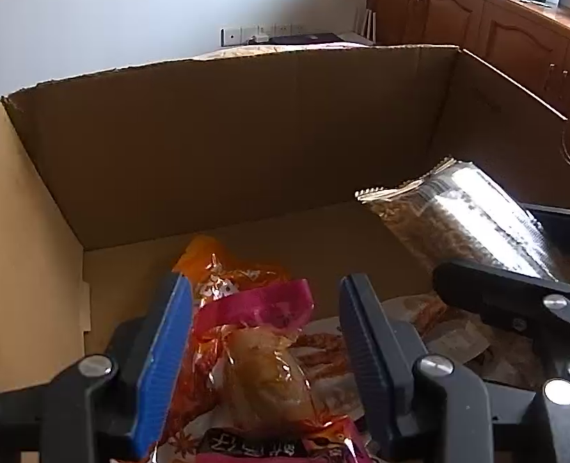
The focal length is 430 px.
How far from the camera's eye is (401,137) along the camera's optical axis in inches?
11.93

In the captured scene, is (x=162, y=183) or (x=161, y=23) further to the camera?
(x=161, y=23)

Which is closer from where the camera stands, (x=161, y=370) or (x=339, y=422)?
(x=161, y=370)

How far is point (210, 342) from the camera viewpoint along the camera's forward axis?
19.8cm

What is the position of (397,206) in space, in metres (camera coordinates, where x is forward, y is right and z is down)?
(0.158, 0.043, -0.009)

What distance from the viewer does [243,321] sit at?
206mm

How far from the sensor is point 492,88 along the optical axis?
25.0 centimetres

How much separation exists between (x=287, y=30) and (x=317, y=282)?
1.903 m

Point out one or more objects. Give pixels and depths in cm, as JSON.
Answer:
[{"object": "open cardboard box", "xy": [258, 124], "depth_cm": 25.5}, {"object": "brown snack", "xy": [272, 395], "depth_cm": 17.3}]

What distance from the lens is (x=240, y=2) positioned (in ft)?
5.608

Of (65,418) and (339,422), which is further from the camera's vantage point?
(339,422)

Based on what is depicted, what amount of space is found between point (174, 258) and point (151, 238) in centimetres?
2.5

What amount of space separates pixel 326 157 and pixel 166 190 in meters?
0.111

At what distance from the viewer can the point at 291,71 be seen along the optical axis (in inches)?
9.40

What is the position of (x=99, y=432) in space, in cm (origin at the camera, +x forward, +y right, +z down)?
(6.7, -3.3, 3.8)

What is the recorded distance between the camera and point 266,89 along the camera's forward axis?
24.1cm

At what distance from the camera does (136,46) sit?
1.663 meters

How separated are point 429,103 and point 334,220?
111 mm
